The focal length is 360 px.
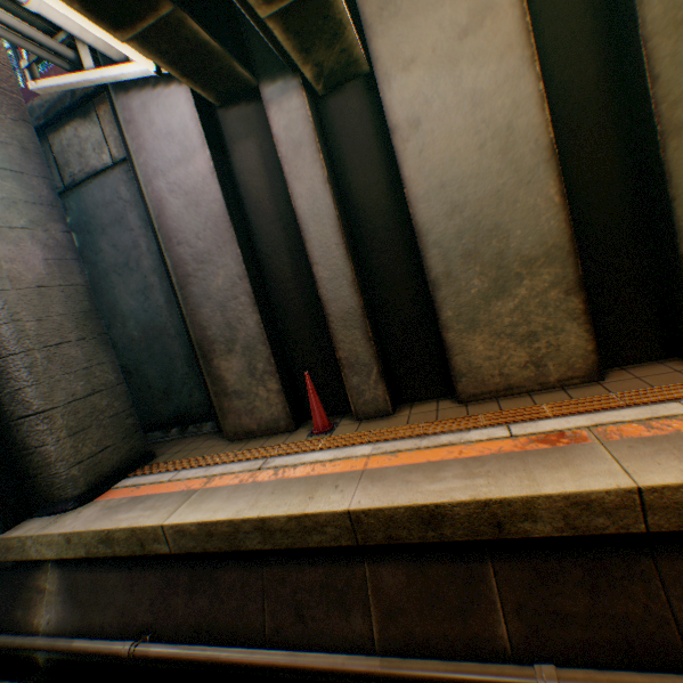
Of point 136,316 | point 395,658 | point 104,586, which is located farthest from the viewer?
point 136,316

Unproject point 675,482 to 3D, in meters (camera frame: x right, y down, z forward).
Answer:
(2.09, 0.88, 2.35)

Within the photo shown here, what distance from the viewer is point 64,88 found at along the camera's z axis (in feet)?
15.1

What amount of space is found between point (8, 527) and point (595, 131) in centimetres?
835

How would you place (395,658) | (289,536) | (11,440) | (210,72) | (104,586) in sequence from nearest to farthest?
(395,658) < (289,536) < (104,586) < (210,72) < (11,440)

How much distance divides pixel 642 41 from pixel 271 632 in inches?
248

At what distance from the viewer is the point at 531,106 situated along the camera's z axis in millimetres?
3739

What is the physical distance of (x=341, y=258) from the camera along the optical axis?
4.55 m

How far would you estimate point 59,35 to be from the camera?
440 centimetres

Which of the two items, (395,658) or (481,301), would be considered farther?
(481,301)

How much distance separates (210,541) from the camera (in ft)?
11.5

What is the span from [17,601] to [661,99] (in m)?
8.85

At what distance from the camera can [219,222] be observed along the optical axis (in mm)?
4893

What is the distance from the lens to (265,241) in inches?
203

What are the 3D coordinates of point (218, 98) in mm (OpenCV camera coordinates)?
(-1635, -3219, 4766)

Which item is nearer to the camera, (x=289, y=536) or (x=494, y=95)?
(x=289, y=536)

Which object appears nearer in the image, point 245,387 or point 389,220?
point 389,220

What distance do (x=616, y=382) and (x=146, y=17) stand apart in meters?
5.81

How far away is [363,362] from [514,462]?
2.18m

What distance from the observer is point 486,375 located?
439 centimetres

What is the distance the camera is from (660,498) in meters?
2.39

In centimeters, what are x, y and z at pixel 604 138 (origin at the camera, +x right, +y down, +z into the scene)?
(279, -215, 392)

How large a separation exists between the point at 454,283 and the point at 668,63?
266 cm
